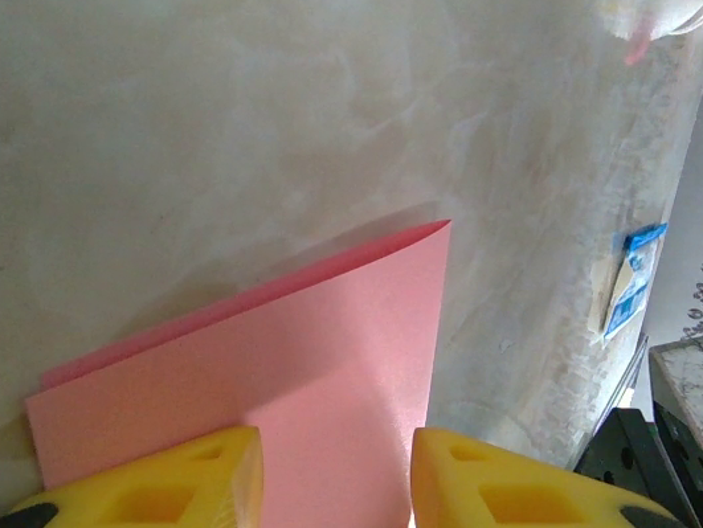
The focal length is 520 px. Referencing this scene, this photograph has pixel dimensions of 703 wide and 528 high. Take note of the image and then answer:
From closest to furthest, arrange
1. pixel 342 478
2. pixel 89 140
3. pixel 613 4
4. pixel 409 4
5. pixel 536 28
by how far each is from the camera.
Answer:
1. pixel 89 140
2. pixel 409 4
3. pixel 342 478
4. pixel 536 28
5. pixel 613 4

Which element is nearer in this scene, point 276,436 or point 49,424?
point 49,424

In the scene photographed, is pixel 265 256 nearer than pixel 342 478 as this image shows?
Yes

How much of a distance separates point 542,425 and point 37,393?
0.295 meters

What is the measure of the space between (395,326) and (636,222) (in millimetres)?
326

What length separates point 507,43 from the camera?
0.142 meters

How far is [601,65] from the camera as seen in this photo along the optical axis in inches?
8.56

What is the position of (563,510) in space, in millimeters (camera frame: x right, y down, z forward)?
(28, 32, 68)

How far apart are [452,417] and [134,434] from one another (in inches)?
5.09

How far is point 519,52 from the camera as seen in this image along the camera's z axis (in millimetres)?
150

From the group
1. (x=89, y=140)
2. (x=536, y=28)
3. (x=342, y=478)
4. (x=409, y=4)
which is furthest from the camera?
(x=536, y=28)

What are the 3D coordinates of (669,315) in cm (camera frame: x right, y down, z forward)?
(38.7, 6.3, 64.5)

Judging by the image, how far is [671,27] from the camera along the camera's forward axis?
0.311m

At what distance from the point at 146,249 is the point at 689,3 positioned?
39.1cm

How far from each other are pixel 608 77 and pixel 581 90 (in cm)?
3.8

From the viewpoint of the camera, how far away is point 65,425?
67mm

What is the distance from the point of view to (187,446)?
3.17 inches

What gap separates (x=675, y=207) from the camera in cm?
60.4

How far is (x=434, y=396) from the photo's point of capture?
16.5 cm

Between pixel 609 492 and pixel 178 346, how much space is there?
0.208 ft

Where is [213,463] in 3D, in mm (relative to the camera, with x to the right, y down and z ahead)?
(-20, 29, 75)

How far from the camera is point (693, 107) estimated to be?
0.473 metres

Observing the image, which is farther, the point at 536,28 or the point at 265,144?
the point at 536,28
